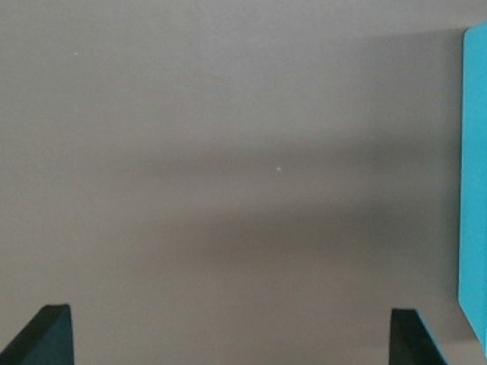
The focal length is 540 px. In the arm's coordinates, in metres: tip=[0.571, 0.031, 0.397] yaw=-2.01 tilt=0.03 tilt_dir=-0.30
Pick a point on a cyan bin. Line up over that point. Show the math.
Cyan bin: pixel (476, 207)
Spot straight below the gripper: (260, 148)
Offset right in the picture ≈ 0.207 m
Offset up in the picture ≈ -0.051 m
Picture right, in the arm's axes = (cos(yaw), sin(yaw)) = (cos(-2.01), sin(-2.01)) = (-0.425, -0.905)
Picture up, in the arm's axes = (-sin(yaw), cos(yaw)) = (0.905, -0.425)
Move = offset right · picture right + offset up · picture up = 0.207 · (-0.425, -0.905) + (-0.051) · (0.905, -0.425) = (-0.134, -0.166) m
Goal = tip + move = (0.571, 0.031) + (-0.134, -0.166) = (0.437, -0.135) m
Length of the move = √((-0.134)² + (-0.166)²) = 0.213 m
Lined up before the move (within 0.02 m)? 0.213 ≥ 0.02, so no
